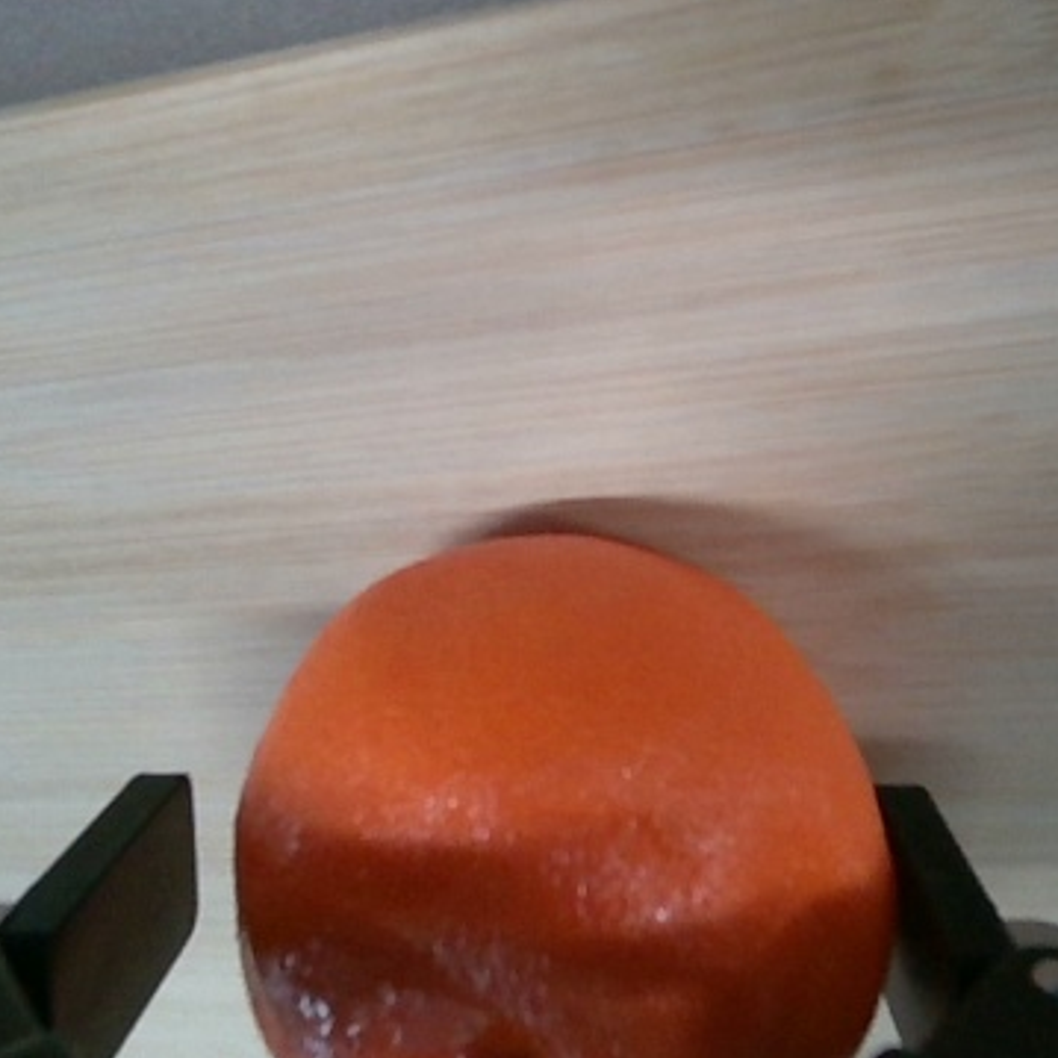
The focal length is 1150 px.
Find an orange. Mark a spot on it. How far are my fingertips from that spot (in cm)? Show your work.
Where the fingertips would meet: pixel (532, 848), depth ≈ 16.4 cm
Orange: pixel (567, 862), depth ≈ 10.8 cm
Forward = object depth − fingertip depth = 10.8 − 16.4 = -5.6 cm
Right of the fingertips ≈ 0.7 cm
Down from the fingertips ≈ -2.0 cm
Total distance = √(forward² + right² + down²) = √((-5.6)² + 0.7² + (-2.0)²) = 6.0 cm
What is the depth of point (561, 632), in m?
0.121
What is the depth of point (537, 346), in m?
0.142
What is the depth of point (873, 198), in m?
0.126
